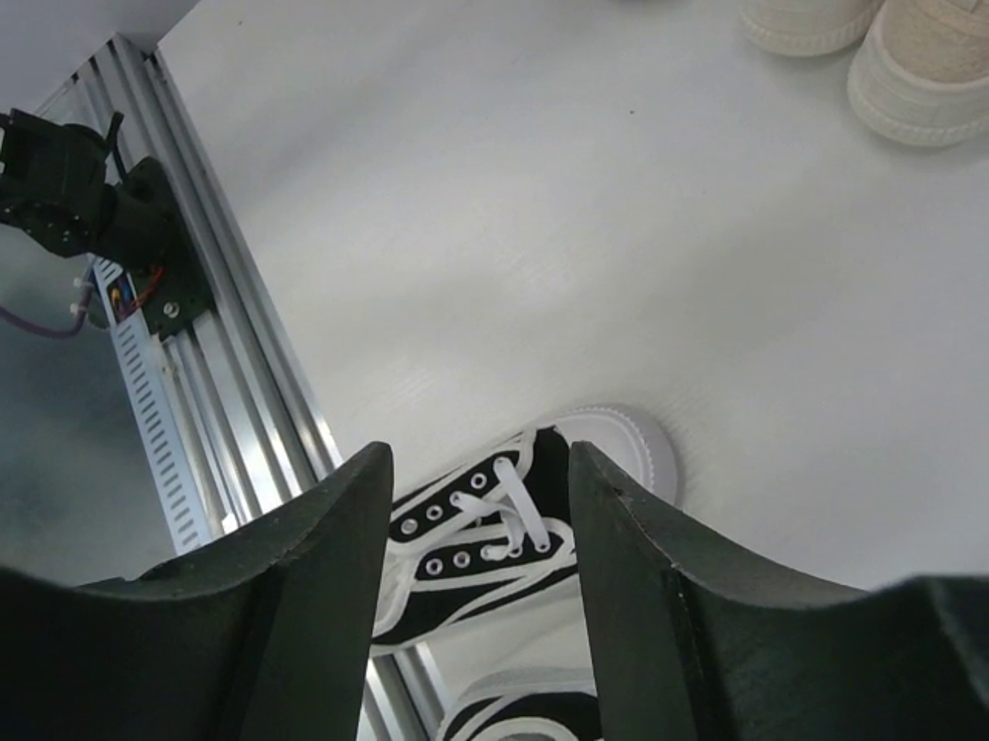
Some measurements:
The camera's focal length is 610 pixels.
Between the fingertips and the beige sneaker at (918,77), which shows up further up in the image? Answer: In the image, the beige sneaker at (918,77) appears further up.
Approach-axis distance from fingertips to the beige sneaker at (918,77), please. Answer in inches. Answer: It's 8.3 in.
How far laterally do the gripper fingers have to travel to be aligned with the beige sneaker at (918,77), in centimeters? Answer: 20.7 cm to the right, more or less.
